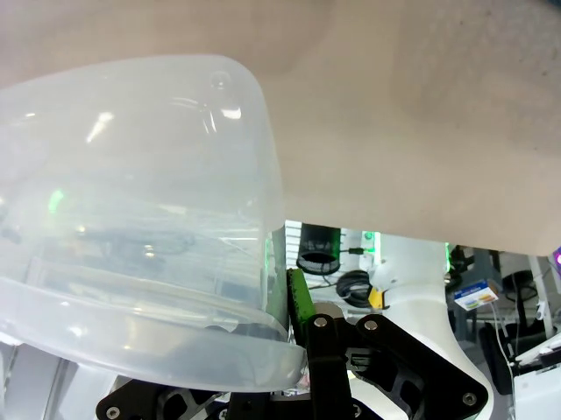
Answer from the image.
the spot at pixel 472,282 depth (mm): 1322
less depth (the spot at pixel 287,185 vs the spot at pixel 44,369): spot at pixel 287,185
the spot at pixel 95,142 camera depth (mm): 241
